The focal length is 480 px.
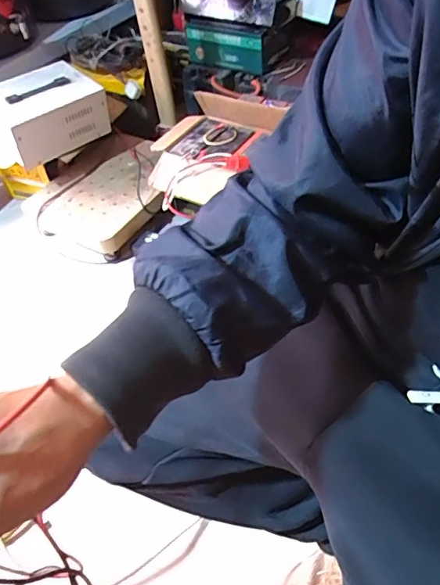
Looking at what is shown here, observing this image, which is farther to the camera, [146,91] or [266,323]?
[146,91]

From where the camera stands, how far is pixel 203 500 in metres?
0.55

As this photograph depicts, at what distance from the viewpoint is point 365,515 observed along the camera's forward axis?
33.5cm

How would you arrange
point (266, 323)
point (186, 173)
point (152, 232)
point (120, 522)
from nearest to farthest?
point (266, 323), point (120, 522), point (186, 173), point (152, 232)

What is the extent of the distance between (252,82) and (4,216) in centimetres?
80.2

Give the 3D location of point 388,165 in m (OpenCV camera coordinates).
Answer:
(0.106, -0.080, 0.297)

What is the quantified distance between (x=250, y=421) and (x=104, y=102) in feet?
3.46

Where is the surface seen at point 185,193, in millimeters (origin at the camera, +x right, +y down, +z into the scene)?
(-82, -235, 1130)

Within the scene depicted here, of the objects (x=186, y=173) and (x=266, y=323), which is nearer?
(x=266, y=323)

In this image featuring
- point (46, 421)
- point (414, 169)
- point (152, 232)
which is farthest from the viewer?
point (152, 232)

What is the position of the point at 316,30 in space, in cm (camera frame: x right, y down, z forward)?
(28.4, -77.1, 137.6)

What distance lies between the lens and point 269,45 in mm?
1303

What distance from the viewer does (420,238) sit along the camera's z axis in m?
0.32

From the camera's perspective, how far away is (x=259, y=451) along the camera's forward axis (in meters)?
0.48

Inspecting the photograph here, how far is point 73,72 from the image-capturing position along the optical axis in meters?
1.21

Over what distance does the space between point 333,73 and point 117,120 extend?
1.15m

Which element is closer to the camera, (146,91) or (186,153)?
(186,153)

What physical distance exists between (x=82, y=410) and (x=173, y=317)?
0.07 metres

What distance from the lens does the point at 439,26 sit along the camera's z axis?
0.22 metres

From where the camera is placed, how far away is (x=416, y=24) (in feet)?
0.76

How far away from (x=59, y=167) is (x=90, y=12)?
0.65 m

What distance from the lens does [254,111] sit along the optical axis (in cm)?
118.8

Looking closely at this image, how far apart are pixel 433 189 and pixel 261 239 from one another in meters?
0.11
